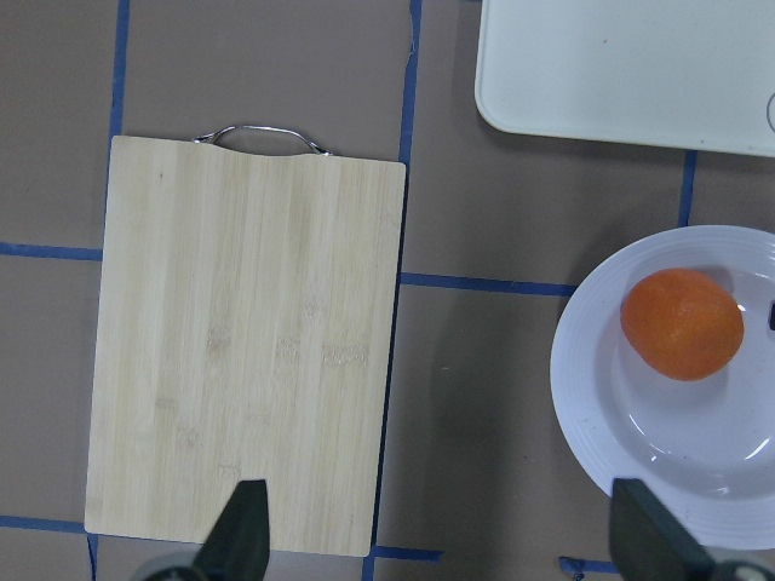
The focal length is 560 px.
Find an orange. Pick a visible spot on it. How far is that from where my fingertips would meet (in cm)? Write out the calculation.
Where the fingertips would meet: at (434, 493), depth ≈ 16.0 cm
Orange: at (682, 321), depth ≈ 42.1 cm
Forward = object depth - fingertip depth = 42.1 - 16.0 = 26.1 cm
Right of the fingertips ≈ 20.6 cm
Down from the fingertips ≈ -3.4 cm
Distance = sqrt(forward^2 + right^2 + down^2) = sqrt(26.1^2 + 20.6^2 + (-3.4)^2) = 33.4 cm
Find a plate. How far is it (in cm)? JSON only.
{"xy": [695, 438], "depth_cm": 48.7}
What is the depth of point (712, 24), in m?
0.46
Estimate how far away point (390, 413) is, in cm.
48.1
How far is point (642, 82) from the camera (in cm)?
46.5
